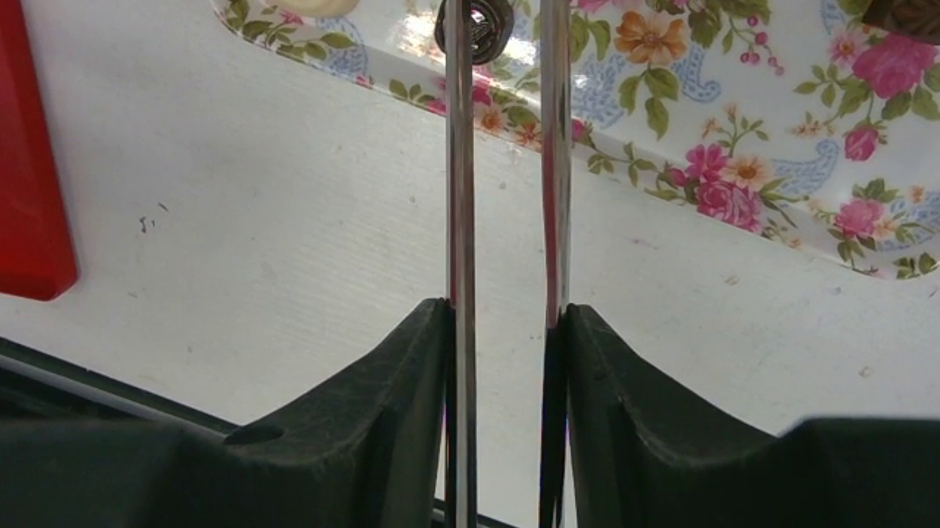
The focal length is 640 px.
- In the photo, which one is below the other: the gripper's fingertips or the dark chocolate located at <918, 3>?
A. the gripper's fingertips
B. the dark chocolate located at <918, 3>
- A
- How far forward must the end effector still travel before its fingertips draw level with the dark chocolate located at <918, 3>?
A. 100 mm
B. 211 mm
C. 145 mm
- A
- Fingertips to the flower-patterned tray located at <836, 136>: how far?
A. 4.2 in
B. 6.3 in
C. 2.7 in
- B
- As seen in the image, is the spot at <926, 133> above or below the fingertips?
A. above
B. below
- A
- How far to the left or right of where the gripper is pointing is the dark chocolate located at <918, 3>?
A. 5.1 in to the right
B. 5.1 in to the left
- A
